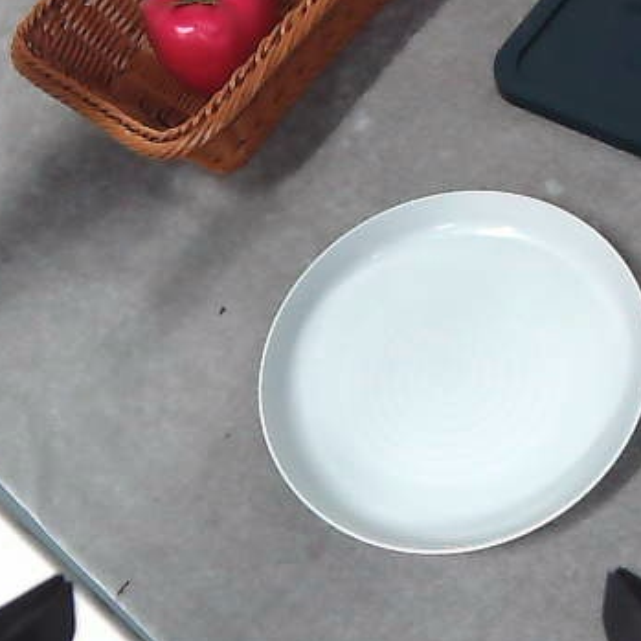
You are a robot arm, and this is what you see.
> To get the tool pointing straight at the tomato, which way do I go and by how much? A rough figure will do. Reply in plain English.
Go 72 mm left and 106 mm up.
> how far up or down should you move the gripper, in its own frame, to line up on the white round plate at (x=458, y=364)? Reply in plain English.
Go 56 mm down.
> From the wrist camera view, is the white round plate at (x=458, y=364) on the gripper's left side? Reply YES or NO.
NO.
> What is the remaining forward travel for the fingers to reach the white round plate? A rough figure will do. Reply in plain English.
273 mm ahead.
